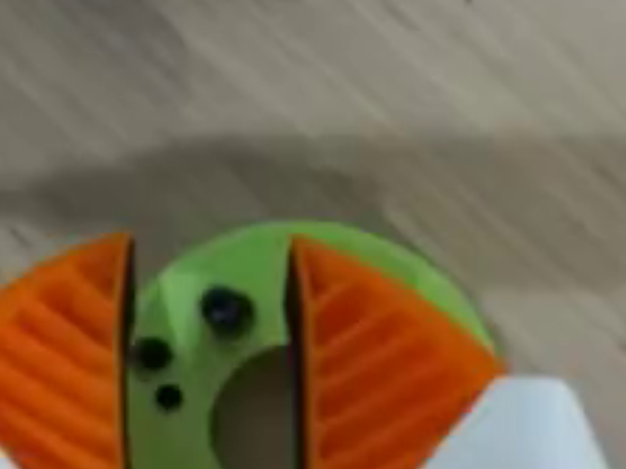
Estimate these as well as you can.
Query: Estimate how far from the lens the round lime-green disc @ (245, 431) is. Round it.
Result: 21 cm
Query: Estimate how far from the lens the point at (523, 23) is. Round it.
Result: 24 cm
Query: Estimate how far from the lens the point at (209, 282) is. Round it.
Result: 20 cm
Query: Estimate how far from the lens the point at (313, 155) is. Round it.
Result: 23 cm
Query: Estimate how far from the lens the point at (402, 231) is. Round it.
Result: 23 cm
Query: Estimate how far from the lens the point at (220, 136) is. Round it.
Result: 23 cm
